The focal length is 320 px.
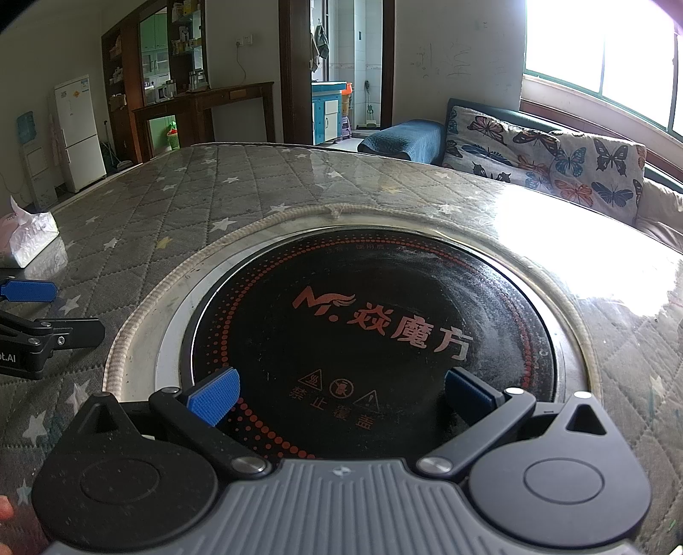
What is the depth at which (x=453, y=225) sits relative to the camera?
283 millimetres

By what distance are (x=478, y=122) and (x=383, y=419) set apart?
1.71 m

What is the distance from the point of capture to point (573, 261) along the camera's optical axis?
246 millimetres

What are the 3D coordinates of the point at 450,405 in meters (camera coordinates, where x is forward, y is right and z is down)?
(0.131, 0.049, 0.051)

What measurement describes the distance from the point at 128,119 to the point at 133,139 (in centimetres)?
32.7

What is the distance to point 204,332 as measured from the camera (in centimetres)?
18.1

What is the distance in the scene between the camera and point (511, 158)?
4.400 ft

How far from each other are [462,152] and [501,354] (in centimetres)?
151.5

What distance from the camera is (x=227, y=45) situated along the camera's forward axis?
6.271ft

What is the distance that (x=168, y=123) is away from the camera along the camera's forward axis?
10.899 ft

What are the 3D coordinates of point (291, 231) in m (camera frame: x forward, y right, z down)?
(0.273, -0.046, -0.056)

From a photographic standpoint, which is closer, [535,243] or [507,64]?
[535,243]

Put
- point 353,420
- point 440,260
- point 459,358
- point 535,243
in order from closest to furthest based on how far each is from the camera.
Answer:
point 353,420 < point 459,358 < point 440,260 < point 535,243

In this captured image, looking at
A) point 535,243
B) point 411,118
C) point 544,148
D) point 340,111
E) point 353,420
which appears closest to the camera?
point 353,420

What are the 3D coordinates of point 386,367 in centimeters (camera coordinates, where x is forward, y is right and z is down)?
(16.3, 2.3, 3.9)

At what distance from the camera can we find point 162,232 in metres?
0.28

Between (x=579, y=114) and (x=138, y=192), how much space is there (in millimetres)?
2663

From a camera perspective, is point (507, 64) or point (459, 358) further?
point (507, 64)

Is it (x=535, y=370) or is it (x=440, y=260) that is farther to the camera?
(x=440, y=260)

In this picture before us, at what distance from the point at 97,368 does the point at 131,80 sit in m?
4.45

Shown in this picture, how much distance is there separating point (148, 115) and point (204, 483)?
8.340 ft

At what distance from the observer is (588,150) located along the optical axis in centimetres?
113.1

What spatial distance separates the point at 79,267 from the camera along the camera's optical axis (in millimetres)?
240
